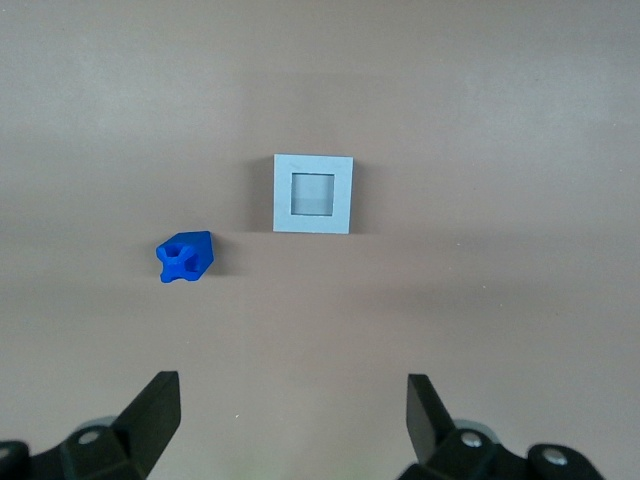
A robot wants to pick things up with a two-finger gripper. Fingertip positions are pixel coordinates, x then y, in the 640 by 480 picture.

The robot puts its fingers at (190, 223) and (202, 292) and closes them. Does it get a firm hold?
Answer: Yes

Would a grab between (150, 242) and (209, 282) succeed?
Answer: Yes

